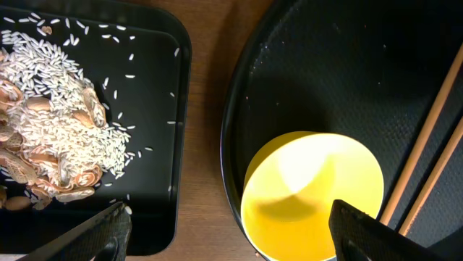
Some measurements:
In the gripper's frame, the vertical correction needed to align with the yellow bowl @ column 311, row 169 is 61 mm down.
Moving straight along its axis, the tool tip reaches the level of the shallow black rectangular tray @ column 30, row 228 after 70 mm.
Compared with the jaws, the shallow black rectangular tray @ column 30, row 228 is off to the left.
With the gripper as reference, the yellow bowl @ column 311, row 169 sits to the right.
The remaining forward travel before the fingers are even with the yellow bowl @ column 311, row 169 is 118 mm.
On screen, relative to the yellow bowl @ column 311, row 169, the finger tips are lower.
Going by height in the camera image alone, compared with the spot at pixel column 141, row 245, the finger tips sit higher.
